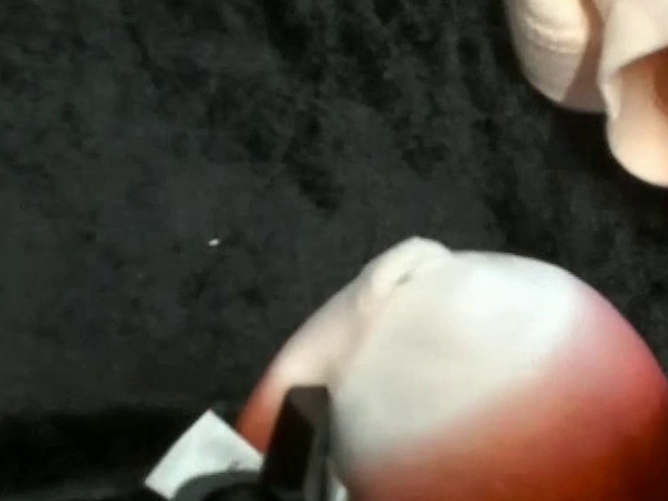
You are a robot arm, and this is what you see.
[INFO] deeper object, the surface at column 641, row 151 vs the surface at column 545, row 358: The surface at column 641, row 151.
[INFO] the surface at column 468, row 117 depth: 20 centimetres.
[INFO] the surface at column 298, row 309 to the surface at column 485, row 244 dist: 4 centimetres.
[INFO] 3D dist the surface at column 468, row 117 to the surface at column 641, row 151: 4 centimetres.
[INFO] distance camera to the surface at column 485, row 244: 20 centimetres.
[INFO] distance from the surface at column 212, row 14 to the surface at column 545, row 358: 9 centimetres.
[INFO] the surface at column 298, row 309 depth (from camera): 19 centimetres.
